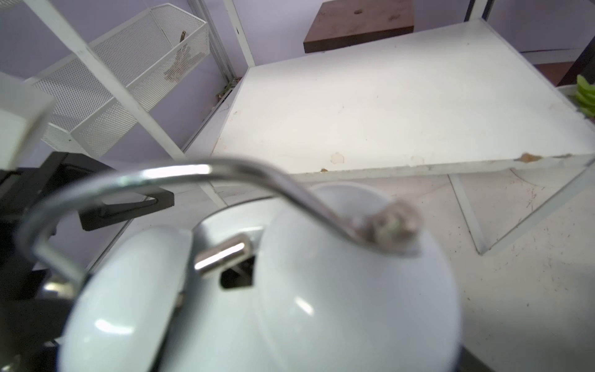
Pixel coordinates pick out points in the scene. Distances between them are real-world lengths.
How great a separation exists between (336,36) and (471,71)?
0.182 metres

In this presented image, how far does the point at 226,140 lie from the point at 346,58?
17.5cm

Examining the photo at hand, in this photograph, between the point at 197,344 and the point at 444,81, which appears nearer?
the point at 197,344

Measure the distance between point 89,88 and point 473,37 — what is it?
1.915 feet

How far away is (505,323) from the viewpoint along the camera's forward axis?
0.211 metres

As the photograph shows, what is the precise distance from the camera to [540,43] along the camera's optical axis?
409 mm

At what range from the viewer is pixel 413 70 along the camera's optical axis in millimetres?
212

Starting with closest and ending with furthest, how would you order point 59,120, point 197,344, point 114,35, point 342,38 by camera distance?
point 197,344 < point 342,38 < point 59,120 < point 114,35

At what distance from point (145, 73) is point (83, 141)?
0.132m

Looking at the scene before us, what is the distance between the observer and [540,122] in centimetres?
14.4

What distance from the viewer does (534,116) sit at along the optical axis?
0.148 meters

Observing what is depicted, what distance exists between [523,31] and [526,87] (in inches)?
16.23

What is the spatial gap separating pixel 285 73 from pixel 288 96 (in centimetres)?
5.5

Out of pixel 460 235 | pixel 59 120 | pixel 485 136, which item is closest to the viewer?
pixel 485 136

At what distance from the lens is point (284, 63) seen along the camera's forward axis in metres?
0.295

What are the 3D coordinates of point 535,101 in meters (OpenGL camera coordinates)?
(0.180, 0.055, -0.154)

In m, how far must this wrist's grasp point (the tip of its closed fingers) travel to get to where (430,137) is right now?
0.147

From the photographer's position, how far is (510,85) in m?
0.169

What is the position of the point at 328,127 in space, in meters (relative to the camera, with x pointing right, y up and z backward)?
(0.031, 0.047, -0.193)

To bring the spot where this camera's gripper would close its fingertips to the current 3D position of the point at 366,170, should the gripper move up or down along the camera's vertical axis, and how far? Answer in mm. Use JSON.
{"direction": "up", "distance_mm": 59}

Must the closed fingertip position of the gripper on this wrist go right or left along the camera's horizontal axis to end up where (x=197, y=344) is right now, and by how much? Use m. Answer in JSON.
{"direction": "left", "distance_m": 0.024}

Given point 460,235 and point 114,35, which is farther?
point 114,35

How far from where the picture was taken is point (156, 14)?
45.4 cm

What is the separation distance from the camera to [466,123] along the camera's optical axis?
15.8cm

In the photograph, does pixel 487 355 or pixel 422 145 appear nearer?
pixel 422 145

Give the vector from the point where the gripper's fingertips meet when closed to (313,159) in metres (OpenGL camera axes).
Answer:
(0.015, 0.068, -0.081)

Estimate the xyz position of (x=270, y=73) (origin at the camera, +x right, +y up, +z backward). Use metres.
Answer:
(-0.032, 0.138, -0.285)
